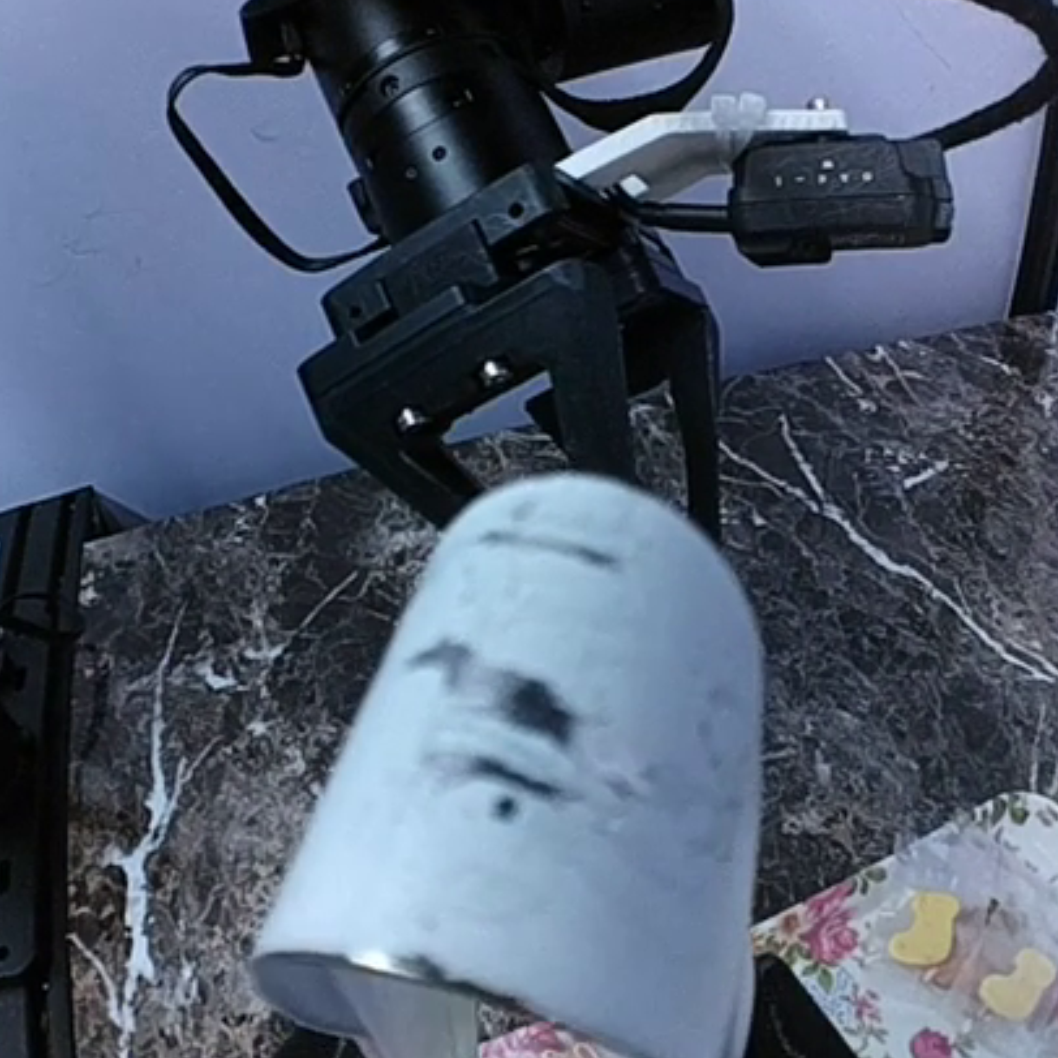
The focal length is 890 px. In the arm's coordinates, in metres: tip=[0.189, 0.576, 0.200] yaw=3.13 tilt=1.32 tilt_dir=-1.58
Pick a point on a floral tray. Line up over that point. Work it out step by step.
Floral tray: pixel (1007, 986)
Spot straight below the gripper: (565, 998)
Gap right in the picture: about 0.140 m
Gap up in the picture: about 0.056 m
Picture right, in the arm's axes = (cos(yaw), sin(yaw)) = (cos(3.13), sin(3.13)) = (-1.000, 0.012)
Picture up, in the arm's axes = (-sin(yaw), cos(yaw)) = (-0.012, -1.000)
Move = gap right * picture right + gap up * picture up = 0.140 * (-1.000, 0.012) + 0.056 * (-0.012, -1.000) = (-0.141, -0.054) m
Target = tip + move = (0.189, 0.576) + (-0.141, -0.054) = (0.048, 0.522) m
Distance to move = sqrt((-0.141)^2 + (-0.054)^2) = 0.151 m
Lined up before the move (within 0.02 m)? 0.151 >= 0.02, so no
